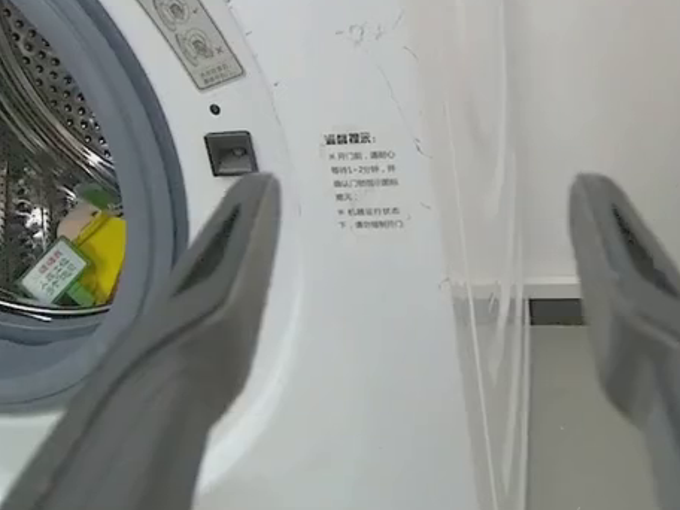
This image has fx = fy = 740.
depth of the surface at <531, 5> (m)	0.73
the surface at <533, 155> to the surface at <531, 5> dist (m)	0.17
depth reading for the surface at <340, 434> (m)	0.40
